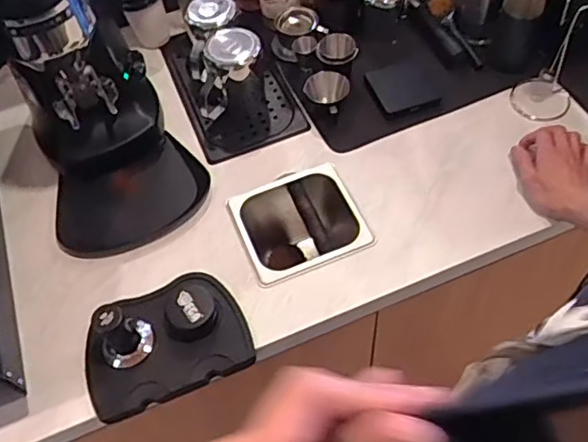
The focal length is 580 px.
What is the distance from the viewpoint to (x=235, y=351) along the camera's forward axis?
0.719 meters

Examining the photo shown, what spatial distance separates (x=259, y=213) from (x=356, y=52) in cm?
29.8

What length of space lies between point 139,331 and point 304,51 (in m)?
0.498

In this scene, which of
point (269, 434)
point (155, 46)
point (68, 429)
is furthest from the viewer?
point (155, 46)

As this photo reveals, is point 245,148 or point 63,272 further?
point 245,148

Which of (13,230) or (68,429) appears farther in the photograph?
(13,230)

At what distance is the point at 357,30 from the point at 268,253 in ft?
1.394

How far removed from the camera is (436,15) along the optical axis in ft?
3.228

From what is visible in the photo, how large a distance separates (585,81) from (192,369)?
2.241 ft

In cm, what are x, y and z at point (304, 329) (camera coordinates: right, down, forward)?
(1.3, 13.8, 73.3)

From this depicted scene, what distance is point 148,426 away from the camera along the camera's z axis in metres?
0.833

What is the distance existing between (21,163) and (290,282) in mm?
491

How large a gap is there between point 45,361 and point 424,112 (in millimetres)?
665

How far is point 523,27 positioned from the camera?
2.858 ft

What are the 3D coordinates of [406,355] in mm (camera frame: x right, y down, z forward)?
(202, 242, 1035)

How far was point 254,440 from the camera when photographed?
0.745ft

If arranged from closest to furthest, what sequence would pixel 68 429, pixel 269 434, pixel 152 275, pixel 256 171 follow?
pixel 269 434, pixel 68 429, pixel 152 275, pixel 256 171

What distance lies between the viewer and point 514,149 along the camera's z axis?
846 mm

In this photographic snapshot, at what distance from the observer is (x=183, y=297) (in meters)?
0.726

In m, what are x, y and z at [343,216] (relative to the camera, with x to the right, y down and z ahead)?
(0.082, -0.007, 0.957)

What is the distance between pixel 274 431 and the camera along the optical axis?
22.8cm

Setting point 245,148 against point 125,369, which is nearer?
point 125,369

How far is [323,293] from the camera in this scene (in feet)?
2.459
